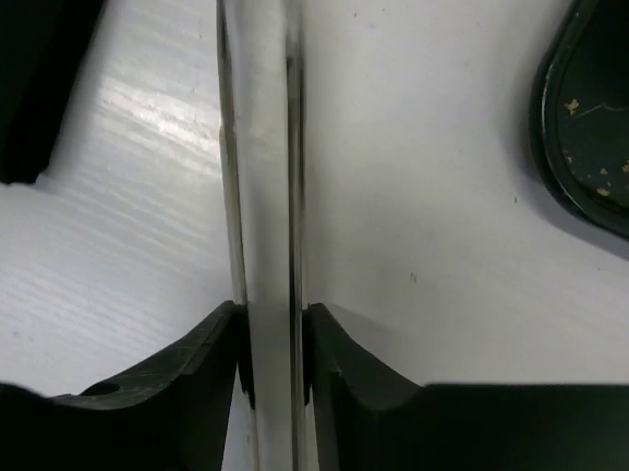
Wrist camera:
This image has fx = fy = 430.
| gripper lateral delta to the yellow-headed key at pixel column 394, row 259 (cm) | No yellow-headed key in this image. |
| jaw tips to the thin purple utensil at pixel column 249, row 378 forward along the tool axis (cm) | Can't see any thin purple utensil. |
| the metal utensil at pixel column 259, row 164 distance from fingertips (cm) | 5.2 |
